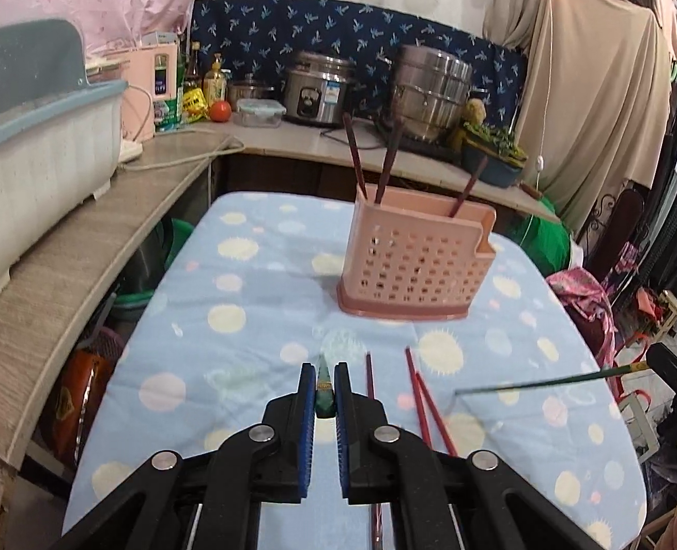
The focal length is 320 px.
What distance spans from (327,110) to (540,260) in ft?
3.163

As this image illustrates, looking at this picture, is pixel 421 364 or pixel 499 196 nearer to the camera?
pixel 421 364

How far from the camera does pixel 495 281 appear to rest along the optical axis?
51.5 cm

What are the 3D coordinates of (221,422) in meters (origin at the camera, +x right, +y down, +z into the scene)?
(-0.104, 0.131, 0.249)

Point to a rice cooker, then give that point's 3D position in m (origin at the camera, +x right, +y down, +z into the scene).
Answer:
(316,91), at (-0.065, -0.601, 0.914)

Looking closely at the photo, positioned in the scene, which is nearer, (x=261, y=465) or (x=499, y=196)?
(x=261, y=465)

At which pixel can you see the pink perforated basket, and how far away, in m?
(419, 274), 0.360 m

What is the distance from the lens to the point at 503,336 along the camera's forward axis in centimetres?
40.4

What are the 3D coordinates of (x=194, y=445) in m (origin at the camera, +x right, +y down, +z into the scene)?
(-0.124, 0.146, 0.225)

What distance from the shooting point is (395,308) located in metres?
0.390

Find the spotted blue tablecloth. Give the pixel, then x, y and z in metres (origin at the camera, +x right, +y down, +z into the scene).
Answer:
(231, 347), at (-0.114, 0.076, 0.318)

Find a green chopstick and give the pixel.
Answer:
(324,402)

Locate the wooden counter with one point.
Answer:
(40, 326)

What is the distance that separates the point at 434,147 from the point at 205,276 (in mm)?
877

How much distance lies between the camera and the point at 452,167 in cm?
98.4

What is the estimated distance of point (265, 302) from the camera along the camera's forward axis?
38.0cm

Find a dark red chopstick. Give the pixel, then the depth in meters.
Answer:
(370, 383), 0.314 meters

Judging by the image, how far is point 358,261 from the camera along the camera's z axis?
35.3 cm

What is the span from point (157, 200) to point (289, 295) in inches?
9.62

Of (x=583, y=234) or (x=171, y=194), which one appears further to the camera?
(x=583, y=234)

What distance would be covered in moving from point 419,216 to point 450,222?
0.117 ft

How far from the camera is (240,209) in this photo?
55.5 centimetres

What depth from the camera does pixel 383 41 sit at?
102.4cm
